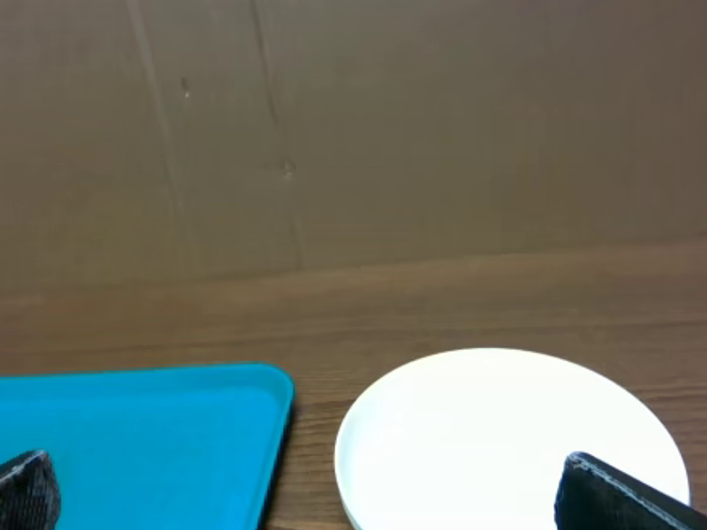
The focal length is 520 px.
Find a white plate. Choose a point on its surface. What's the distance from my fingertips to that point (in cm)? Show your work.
Where the fingertips would meet: at (303, 480), depth ≈ 9.5 cm
White plate: at (461, 432), depth ≈ 34.6 cm
Ahead = object depth - fingertip depth = 34.6 - 9.5 = 25.1 cm
Right of the fingertips ≈ 10.4 cm
Down from the fingertips ≈ 6.1 cm
Total distance = sqrt(ahead^2 + right^2 + down^2) = sqrt(25.1^2 + 10.4^2 + 6.1^2) = 27.8 cm
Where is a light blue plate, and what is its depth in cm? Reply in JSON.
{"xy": [160, 437], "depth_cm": 40.7}
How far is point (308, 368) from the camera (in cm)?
46.2
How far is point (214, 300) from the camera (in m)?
0.63
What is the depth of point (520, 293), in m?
0.51
